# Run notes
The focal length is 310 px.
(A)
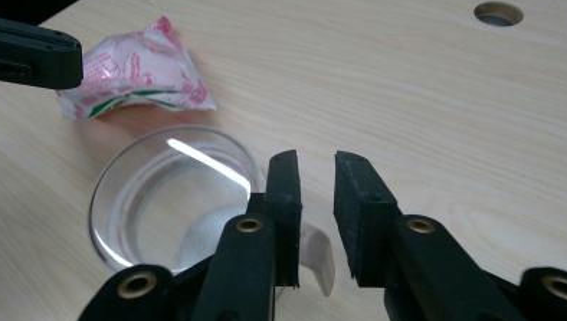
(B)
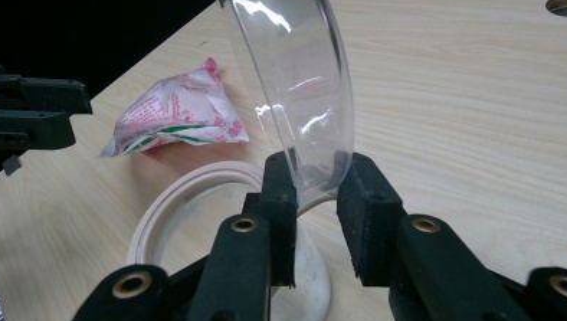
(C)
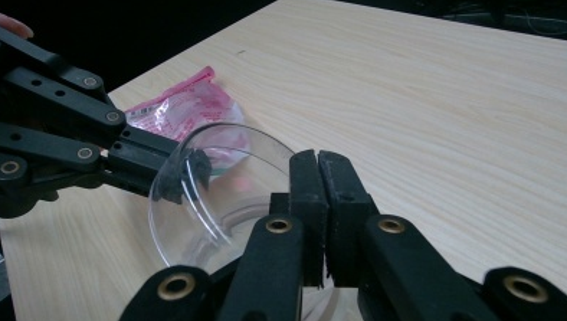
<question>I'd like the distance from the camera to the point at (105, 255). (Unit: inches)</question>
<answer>11.3</answer>
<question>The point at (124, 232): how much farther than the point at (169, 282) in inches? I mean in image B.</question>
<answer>9.0</answer>
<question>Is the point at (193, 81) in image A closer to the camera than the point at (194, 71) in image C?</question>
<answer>Yes.</answer>
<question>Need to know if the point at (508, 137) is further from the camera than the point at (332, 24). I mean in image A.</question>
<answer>No.</answer>
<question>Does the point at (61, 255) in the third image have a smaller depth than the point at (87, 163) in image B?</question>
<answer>Yes.</answer>
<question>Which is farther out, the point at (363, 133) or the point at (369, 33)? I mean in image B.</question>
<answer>point at (369, 33)</answer>
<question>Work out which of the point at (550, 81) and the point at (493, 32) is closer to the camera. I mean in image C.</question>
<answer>point at (550, 81)</answer>
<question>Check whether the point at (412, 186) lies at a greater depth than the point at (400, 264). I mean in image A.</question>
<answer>Yes.</answer>
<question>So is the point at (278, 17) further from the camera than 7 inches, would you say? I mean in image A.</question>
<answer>Yes.</answer>
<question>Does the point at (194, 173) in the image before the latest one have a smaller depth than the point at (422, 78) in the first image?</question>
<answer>Yes.</answer>
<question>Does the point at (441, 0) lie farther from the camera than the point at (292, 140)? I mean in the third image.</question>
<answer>Yes.</answer>
